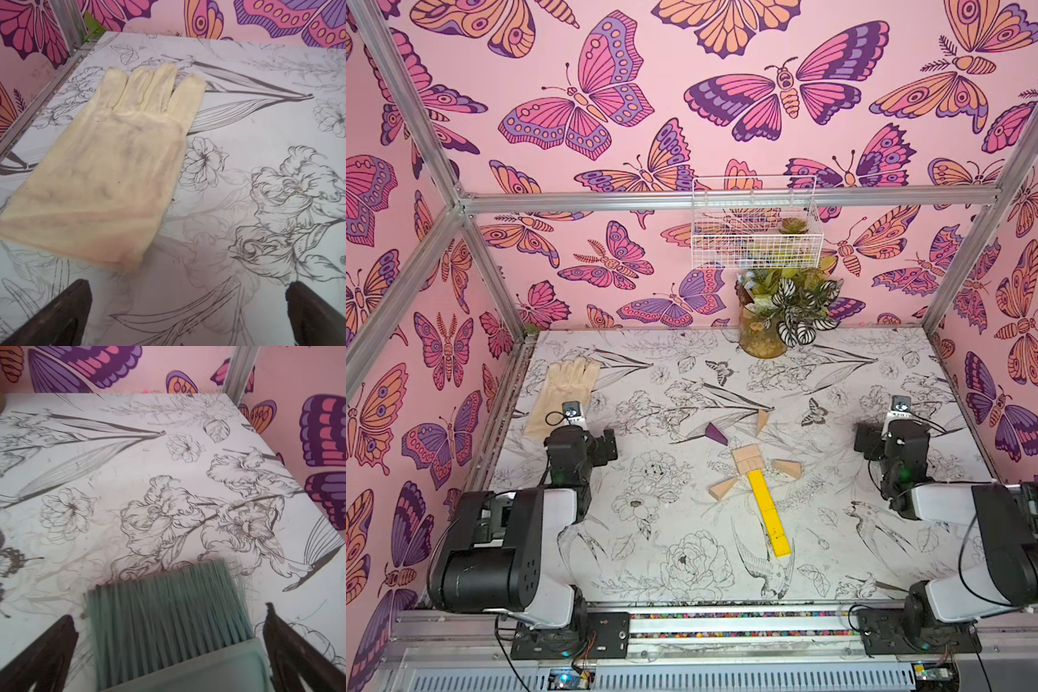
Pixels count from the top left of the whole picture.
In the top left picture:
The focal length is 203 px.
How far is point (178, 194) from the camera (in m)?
0.188
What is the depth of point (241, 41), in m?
0.347
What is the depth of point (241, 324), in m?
0.135
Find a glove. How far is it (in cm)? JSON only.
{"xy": [110, 163], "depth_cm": 19.7}
